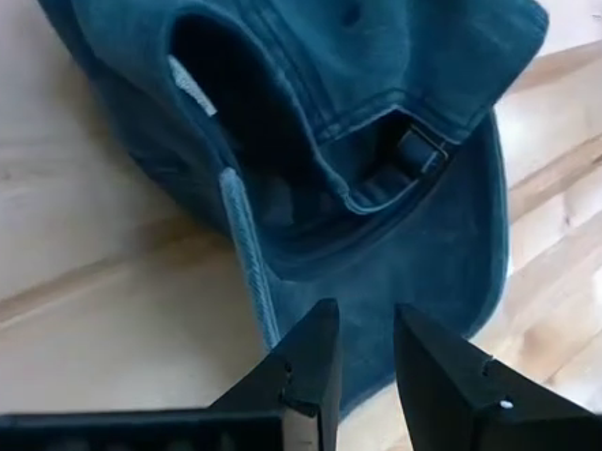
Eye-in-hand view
To reach the small sewn label @ [184, 82], the hat @ [360, 123] would have to move horizontally in the image, toward the left.
depth from camera, the small sewn label @ [184, 82] vs the hat @ [360, 123]: closer
